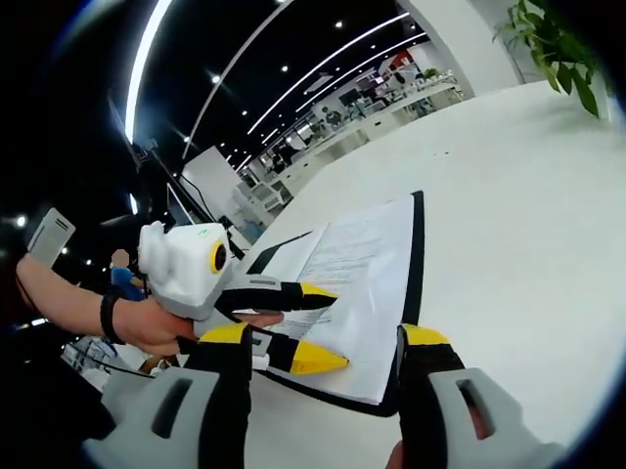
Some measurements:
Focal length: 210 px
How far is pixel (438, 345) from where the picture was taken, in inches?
From where the picture was taken, pixel (438, 345) is about 2.8 in away.
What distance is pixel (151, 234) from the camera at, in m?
The z-distance from the camera to pixel (151, 234) is 0.116 m.
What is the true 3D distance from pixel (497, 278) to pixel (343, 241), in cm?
Taking depth into account, pixel (497, 278) and pixel (343, 241) are 23.6 cm apart.
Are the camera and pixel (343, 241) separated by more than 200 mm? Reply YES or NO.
YES
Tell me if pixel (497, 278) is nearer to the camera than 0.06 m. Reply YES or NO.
NO
